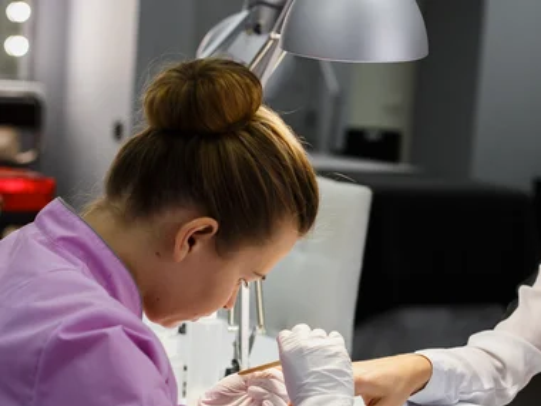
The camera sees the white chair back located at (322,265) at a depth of 3.1 meters.
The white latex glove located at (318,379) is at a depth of 1.8 meters.
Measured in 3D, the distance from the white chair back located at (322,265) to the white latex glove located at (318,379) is 1.3 meters.
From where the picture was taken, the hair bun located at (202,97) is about 1.7 meters away.
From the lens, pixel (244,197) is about 1.7 meters away.
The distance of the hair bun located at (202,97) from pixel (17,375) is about 0.3 meters.
